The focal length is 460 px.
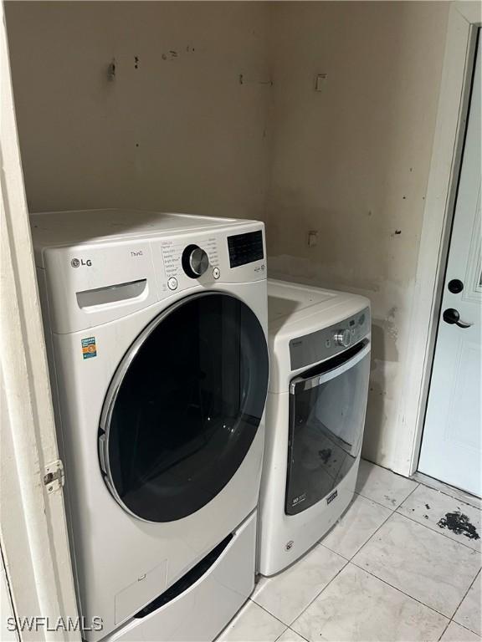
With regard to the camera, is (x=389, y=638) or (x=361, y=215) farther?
(x=361, y=215)

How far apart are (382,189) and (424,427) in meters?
1.12

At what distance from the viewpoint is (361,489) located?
7.00 ft

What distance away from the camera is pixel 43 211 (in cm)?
152

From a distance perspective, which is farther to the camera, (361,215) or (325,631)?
(361,215)

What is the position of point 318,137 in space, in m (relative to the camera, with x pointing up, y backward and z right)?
(0.86, -2.16, 0.36)

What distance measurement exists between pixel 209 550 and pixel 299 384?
21.0 inches

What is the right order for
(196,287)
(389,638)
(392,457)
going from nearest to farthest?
(196,287)
(389,638)
(392,457)

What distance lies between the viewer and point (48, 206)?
1537 millimetres

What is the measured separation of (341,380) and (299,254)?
3.10 ft

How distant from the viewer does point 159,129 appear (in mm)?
1801

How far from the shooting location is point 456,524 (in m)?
1.92

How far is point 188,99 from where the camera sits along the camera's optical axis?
1880mm

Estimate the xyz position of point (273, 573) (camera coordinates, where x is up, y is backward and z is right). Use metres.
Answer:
(-0.89, -1.62, 0.11)

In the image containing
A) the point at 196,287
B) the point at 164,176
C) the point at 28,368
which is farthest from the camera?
the point at 164,176

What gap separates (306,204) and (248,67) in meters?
0.68

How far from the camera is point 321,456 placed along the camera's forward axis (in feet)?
5.35

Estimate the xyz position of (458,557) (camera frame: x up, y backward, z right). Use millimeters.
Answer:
(-907, -1766, 836)

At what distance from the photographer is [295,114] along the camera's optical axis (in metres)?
2.22

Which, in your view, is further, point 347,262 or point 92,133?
point 347,262

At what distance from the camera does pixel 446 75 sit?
1.73m

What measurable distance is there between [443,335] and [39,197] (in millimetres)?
1699

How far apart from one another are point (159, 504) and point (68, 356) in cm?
45
